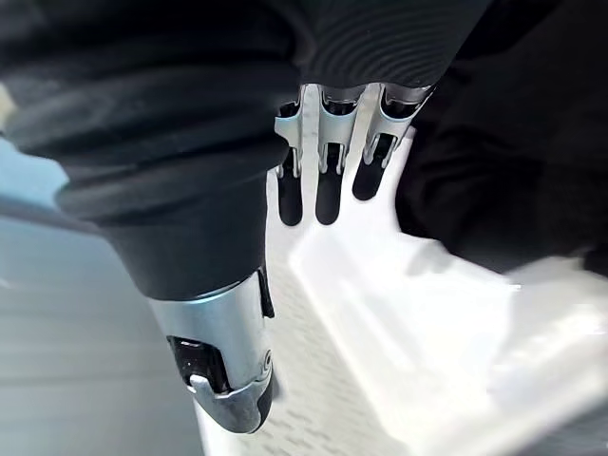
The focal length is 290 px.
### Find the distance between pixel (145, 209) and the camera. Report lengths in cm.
4.8 cm

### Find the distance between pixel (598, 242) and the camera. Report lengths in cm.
11.4 cm

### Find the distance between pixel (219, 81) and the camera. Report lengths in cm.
4.3 cm

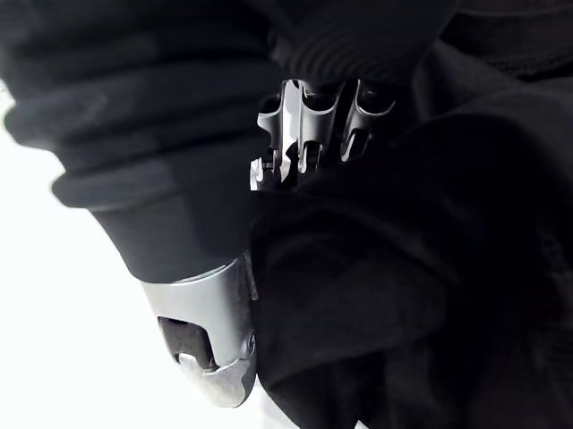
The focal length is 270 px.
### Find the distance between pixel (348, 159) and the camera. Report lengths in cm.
10.4 cm

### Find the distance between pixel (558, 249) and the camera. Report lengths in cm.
8.0 cm

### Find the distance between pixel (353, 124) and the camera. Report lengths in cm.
9.9 cm

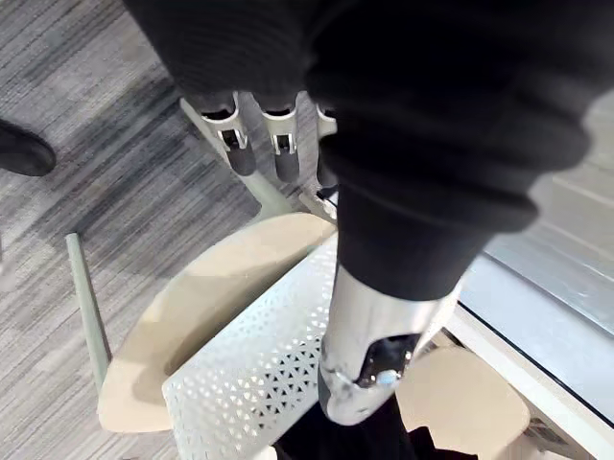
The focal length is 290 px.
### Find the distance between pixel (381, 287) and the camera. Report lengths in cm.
6.7 cm

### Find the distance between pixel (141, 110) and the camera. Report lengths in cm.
54.4 cm

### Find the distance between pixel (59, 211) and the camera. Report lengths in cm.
56.0 cm

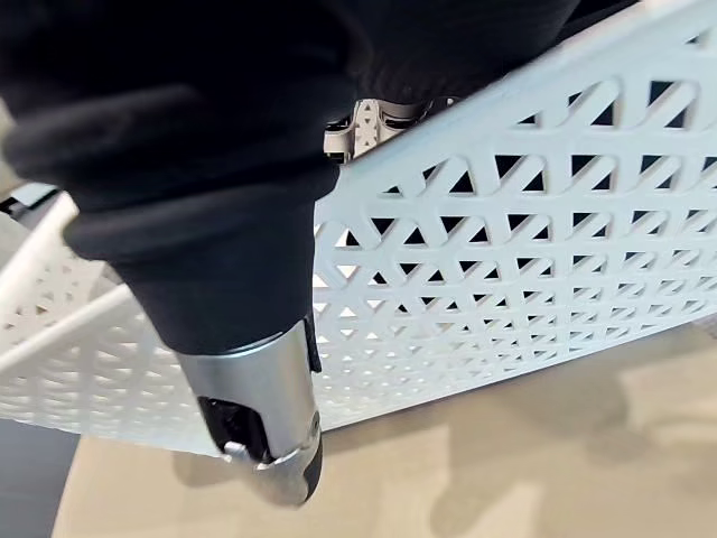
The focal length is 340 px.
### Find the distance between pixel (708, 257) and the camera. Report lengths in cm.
12.7 cm

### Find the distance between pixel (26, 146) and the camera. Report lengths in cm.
4.6 cm

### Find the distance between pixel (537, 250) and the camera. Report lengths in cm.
10.8 cm

